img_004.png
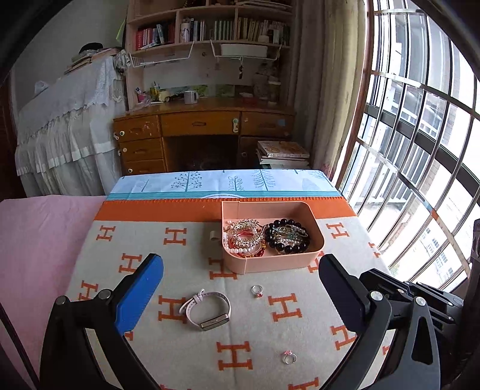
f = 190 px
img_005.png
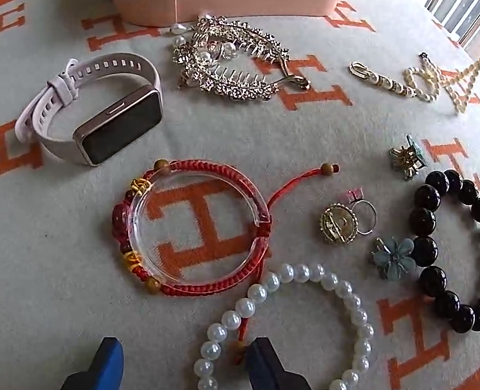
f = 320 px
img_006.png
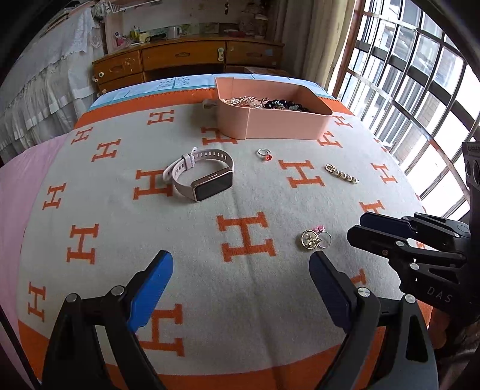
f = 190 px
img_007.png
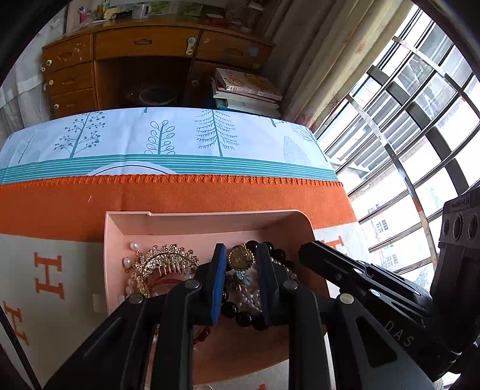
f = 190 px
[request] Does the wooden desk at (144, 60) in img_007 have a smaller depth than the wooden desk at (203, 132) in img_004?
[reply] Yes.
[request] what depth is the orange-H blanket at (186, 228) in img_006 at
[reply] 16.2 cm.
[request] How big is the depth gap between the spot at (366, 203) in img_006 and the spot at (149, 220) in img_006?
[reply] 3.4 cm.
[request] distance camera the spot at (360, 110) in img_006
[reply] 68.1 cm.
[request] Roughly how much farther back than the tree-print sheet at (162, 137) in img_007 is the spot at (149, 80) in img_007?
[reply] 61.7 cm.
